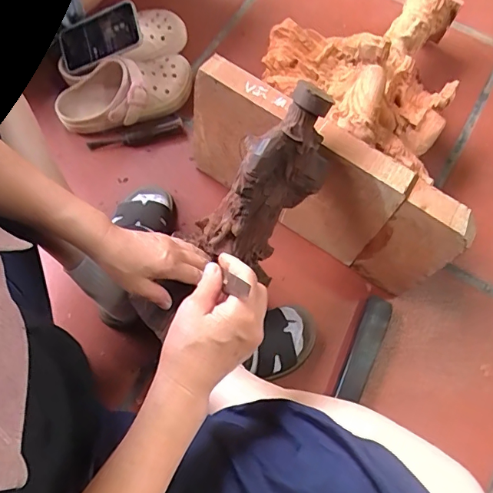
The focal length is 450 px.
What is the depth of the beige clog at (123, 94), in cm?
80.6
